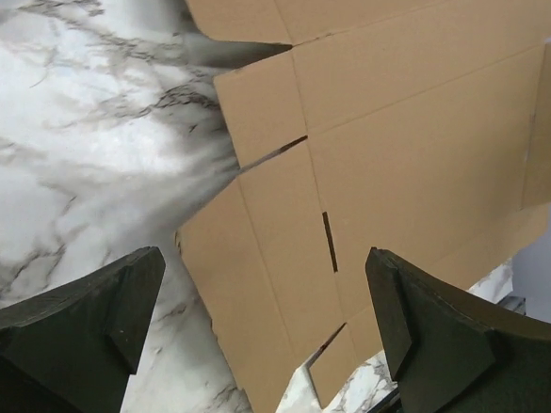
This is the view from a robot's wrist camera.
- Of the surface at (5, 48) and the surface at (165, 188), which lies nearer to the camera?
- The surface at (5, 48).
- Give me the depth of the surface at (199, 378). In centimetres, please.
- Approximately 24.7 centimeters.
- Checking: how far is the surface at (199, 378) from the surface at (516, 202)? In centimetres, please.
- Approximately 38.5 centimeters.
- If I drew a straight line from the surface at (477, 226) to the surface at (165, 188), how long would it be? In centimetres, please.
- Approximately 32.9 centimeters.
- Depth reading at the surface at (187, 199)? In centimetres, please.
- Approximately 24.0 centimeters.
